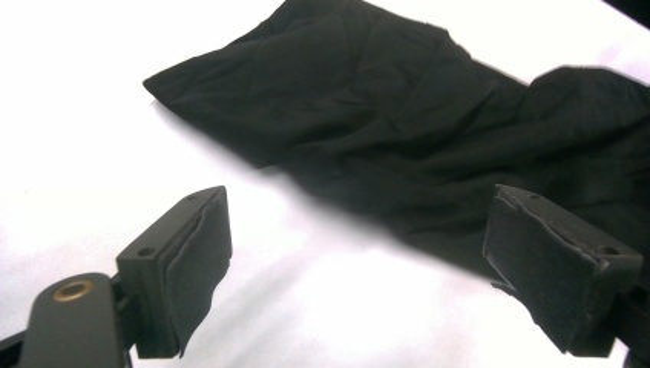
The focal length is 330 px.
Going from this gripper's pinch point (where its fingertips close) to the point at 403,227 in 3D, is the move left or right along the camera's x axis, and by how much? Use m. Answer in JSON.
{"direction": "right", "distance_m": 0.035}

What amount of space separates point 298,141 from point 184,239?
13.4 centimetres

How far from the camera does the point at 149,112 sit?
0.592 ft

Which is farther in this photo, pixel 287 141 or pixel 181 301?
pixel 287 141

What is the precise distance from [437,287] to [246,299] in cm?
9.4

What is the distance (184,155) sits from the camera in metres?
0.172

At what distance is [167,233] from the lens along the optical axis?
0.071 metres

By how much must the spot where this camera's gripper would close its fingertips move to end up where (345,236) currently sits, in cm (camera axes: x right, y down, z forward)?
(0.1, 1.9, 5.7)

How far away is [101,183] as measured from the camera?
0.154 metres

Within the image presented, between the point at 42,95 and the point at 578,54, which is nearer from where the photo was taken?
the point at 42,95

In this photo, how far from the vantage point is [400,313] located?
156 millimetres

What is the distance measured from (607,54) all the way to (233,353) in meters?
0.451

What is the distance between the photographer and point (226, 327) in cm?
13.6

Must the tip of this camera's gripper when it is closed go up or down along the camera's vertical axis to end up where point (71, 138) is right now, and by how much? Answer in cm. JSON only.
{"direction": "up", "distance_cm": 3.0}

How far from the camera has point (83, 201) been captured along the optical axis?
14.8cm

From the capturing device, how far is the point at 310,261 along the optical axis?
15.9cm

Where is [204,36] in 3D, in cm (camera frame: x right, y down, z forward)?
(-8.1, -9.9, 22.2)

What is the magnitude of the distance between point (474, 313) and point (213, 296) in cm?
12.5

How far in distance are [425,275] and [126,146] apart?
0.165 meters

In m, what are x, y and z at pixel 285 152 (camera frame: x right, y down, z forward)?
(-0.023, -0.019, 0.195)

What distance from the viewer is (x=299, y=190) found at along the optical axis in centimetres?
17.9

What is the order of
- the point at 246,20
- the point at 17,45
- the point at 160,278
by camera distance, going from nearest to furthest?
the point at 160,278 → the point at 17,45 → the point at 246,20

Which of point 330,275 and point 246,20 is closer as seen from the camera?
point 330,275

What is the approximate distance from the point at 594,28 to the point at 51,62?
1.669 feet

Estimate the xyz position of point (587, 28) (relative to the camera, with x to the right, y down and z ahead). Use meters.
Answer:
(0.296, -0.176, 0.373)

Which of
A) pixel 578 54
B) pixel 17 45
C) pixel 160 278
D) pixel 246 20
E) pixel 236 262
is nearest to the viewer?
pixel 160 278

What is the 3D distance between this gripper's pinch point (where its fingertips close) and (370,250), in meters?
0.063
